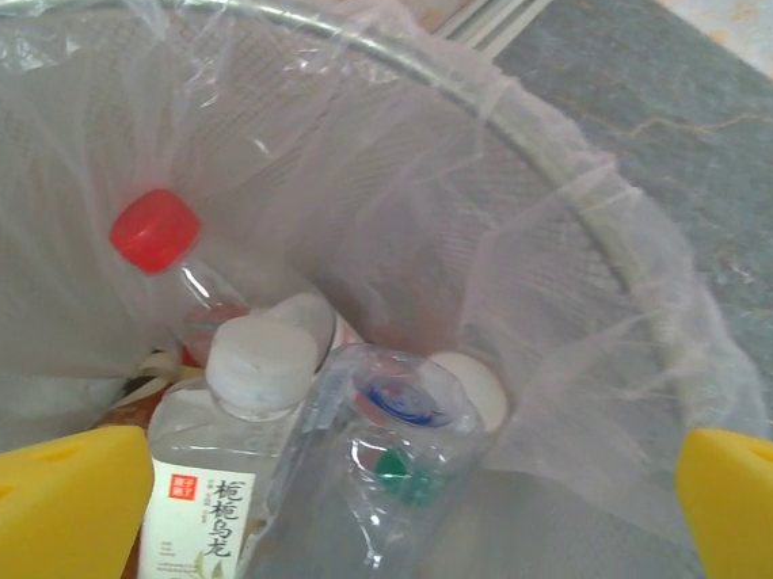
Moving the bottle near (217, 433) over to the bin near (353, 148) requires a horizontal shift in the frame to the right.
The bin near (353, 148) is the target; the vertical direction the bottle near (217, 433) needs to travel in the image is up.
